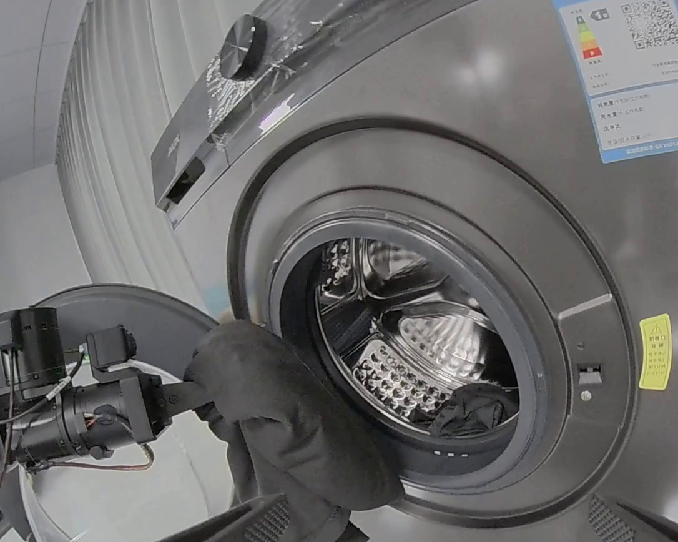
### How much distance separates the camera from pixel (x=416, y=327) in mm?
647mm

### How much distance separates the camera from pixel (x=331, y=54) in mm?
227mm

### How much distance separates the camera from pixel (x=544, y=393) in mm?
200mm

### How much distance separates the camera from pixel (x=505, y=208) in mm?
188mm

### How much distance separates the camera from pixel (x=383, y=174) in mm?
243mm

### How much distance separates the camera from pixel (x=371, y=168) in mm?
248mm

